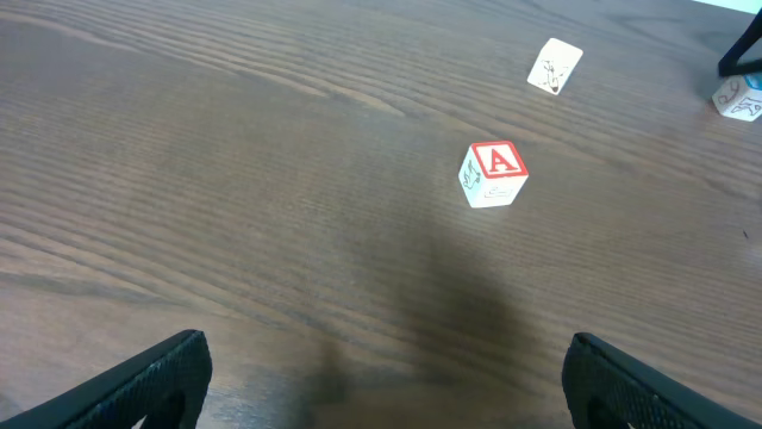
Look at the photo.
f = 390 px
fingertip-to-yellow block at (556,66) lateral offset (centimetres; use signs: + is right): 14.5
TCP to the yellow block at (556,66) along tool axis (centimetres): 27.4
